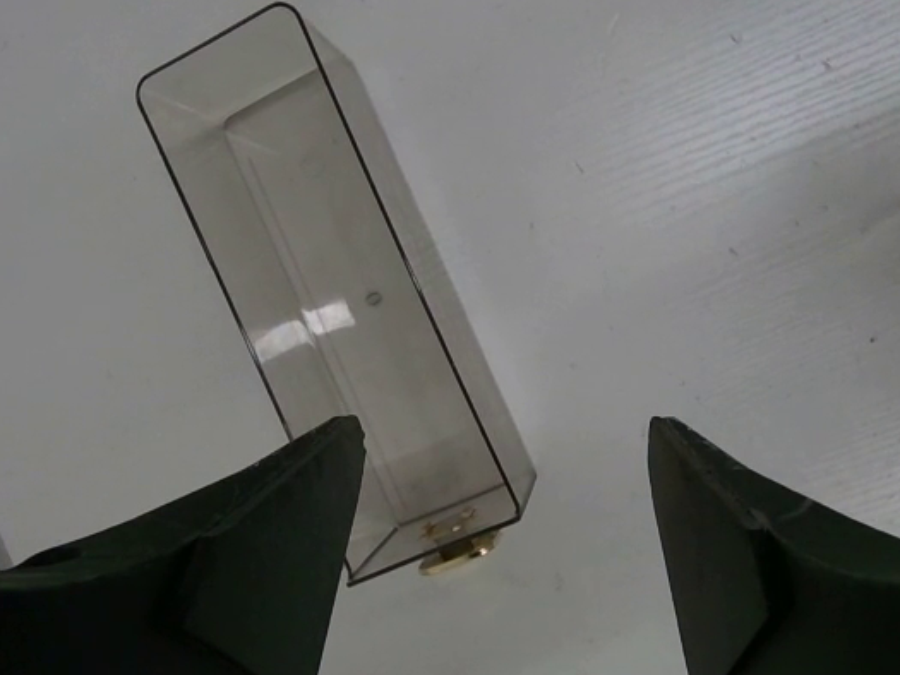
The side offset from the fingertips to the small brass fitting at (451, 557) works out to 2.6 cm left.
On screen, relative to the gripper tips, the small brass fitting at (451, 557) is lower.
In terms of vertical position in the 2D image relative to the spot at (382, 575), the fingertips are further up.
